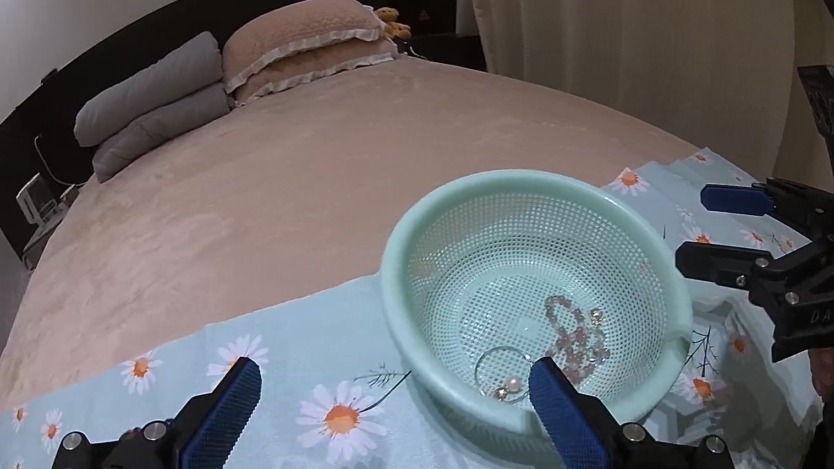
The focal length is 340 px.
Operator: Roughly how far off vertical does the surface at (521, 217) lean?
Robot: About 5 deg.
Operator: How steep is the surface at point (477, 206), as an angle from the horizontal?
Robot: About 85 deg.
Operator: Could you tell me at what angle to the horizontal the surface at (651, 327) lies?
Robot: About 82 deg.
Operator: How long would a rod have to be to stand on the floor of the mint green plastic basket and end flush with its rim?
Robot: About 79 millimeters.
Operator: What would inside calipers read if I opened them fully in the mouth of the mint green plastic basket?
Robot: About 195 millimeters.
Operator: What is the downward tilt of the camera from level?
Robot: About 39 deg.
